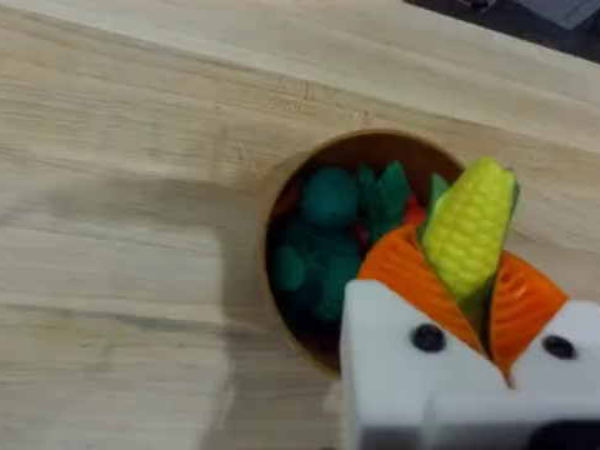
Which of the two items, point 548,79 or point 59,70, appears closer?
point 59,70

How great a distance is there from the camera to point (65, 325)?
29.1 cm

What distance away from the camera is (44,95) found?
30.5 centimetres

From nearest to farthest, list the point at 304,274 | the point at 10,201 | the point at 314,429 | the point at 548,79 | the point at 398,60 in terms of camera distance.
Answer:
the point at 304,274, the point at 10,201, the point at 314,429, the point at 398,60, the point at 548,79

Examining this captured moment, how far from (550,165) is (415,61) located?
0.153 meters

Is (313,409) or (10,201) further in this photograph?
(313,409)

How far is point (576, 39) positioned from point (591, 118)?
1.180m

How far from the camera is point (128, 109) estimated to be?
31.6 cm

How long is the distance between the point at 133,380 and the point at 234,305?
0.077 m

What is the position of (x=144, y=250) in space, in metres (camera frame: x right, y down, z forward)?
(-0.101, 0.017, 0.307)

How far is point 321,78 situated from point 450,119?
0.372ft

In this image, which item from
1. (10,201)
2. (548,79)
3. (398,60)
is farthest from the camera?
(548,79)

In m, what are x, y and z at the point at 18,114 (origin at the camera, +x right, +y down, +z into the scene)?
(-0.176, -0.069, 0.300)

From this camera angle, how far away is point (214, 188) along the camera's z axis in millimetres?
322

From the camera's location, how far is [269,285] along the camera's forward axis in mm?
230

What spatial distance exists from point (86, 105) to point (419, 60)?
0.253m

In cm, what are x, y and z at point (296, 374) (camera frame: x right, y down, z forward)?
(-0.2, 10.5, 31.9)

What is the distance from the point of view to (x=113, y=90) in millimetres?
315

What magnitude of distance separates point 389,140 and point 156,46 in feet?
0.599

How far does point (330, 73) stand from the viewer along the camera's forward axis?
0.353 m

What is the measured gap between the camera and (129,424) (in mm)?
292

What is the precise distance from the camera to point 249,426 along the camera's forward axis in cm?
30.7

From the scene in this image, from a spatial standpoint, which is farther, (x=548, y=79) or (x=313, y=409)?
(x=548, y=79)
